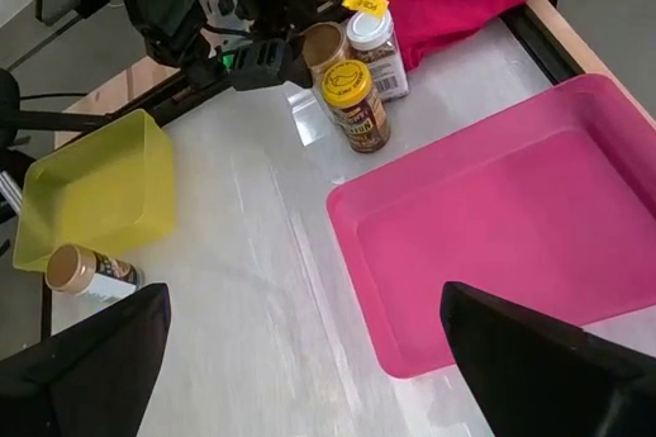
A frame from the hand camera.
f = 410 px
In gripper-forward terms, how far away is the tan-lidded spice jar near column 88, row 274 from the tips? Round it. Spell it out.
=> thirty-three centimetres
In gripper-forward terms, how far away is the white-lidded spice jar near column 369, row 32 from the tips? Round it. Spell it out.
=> thirty-five centimetres
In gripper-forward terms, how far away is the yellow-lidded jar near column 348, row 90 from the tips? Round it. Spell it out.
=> thirty-two centimetres
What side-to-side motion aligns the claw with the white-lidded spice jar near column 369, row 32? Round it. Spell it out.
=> right by nine centimetres
